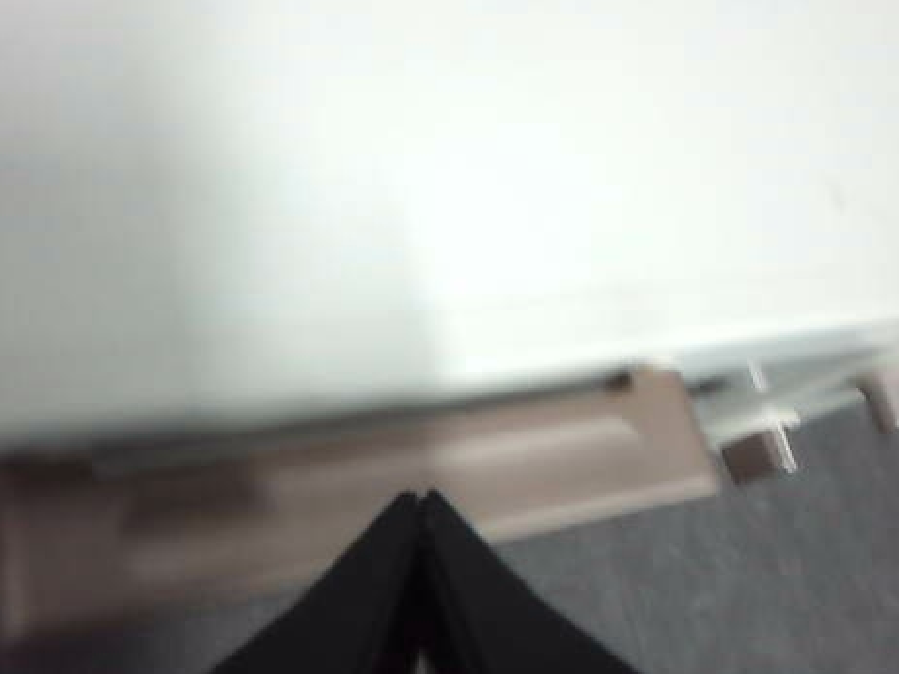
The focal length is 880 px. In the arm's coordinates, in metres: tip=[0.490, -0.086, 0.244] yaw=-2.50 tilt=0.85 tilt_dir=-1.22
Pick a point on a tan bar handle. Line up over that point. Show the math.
Tan bar handle: at (348, 505)
Going straight down, the gripper lands at: (381, 584)
Error right in the picture ≈ -0.003 m
Error up in the picture ≈ 0.016 m
Picture right, in the arm's axes = (cos(yaw), sin(yaw)) = (cos(-2.50), sin(-2.50)) = (-0.801, -0.598)
Picture up, in the arm's axes = (-sin(yaw), cos(yaw)) = (0.598, -0.801)
Move = error right × picture right + error up × picture up = -0.003 × (-0.801, -0.598) + 0.016 × (0.598, -0.801) = (0.012, -0.011) m
Goal = tip + move = (0.490, -0.086) + (0.012, -0.011) = (0.502, -0.097) m
Length of the move = √(0.012² + (-0.011)²) = 0.016 m
Lined up already (within 0.02 m)? 0.016 < 0.02, so yes
